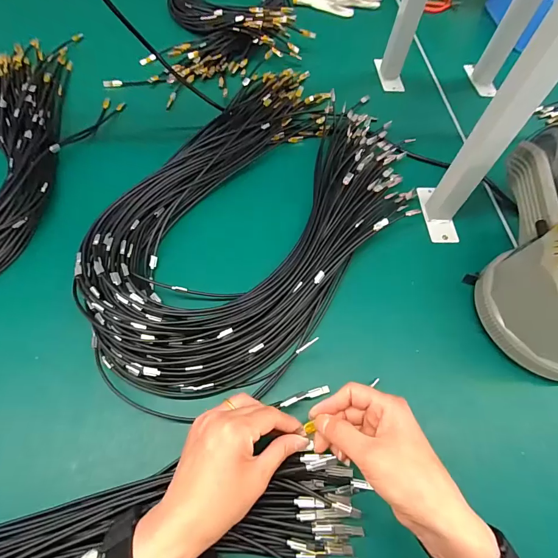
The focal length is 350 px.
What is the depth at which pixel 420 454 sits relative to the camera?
0.249 m

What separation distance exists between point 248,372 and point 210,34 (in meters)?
0.638

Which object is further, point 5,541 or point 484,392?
point 484,392

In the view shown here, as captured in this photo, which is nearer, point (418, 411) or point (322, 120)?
point (418, 411)

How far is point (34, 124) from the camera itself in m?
0.527

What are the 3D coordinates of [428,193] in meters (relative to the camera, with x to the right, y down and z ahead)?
(0.222, -0.127, 0.523)

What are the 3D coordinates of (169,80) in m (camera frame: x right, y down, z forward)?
(-0.194, -0.352, 0.622)

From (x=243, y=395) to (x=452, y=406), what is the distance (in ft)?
0.795

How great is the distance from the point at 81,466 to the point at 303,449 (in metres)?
0.219

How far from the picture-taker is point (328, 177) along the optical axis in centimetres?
50.7

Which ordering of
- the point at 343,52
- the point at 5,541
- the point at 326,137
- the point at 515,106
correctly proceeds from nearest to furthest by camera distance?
the point at 5,541 → the point at 515,106 → the point at 326,137 → the point at 343,52

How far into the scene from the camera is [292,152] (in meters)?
0.549

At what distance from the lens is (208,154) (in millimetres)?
498

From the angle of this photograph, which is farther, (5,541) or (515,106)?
(515,106)

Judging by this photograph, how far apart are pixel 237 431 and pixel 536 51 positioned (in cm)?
40.4

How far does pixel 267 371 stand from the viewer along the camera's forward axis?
0.385 m

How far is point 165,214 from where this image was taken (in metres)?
0.462

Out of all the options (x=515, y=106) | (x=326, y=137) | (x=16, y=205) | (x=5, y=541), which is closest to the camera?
(x=5, y=541)

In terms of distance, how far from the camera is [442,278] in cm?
45.3

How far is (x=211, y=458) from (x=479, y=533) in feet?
0.605

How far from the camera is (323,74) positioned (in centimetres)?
70.8

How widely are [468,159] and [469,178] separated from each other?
1.07 inches

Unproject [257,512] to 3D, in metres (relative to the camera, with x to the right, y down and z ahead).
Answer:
(-0.019, 0.206, 0.310)
